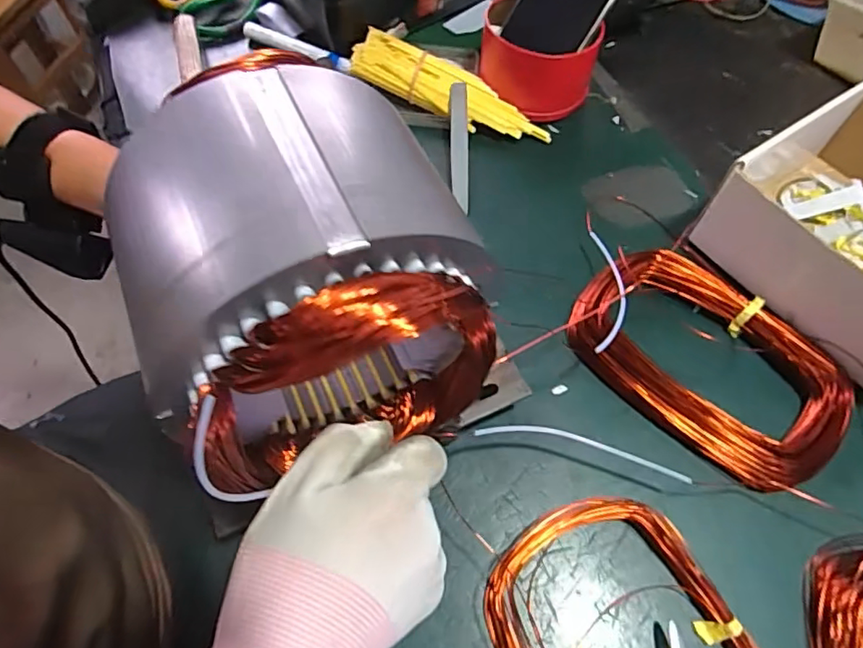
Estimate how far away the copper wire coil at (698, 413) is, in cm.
36.6
